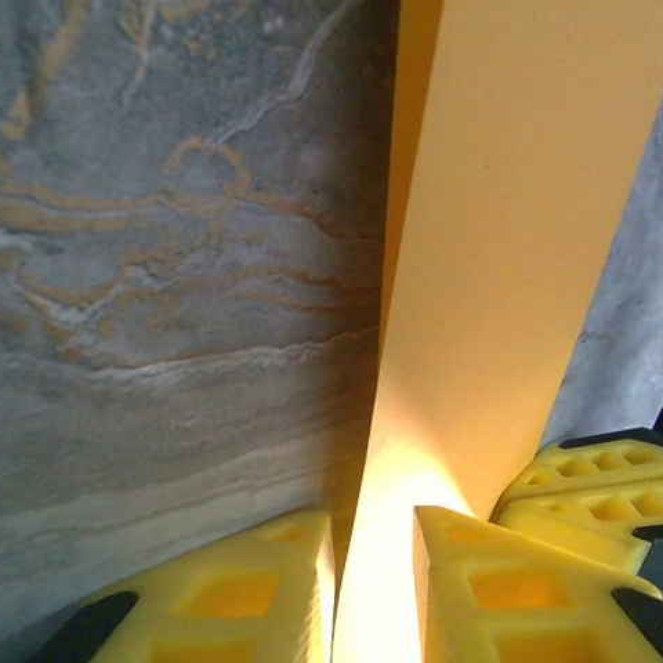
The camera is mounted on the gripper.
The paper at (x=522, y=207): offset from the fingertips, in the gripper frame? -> 2.9 centimetres right, 4.8 centimetres up, 3.8 centimetres forward
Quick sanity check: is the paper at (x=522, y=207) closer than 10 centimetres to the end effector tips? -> yes
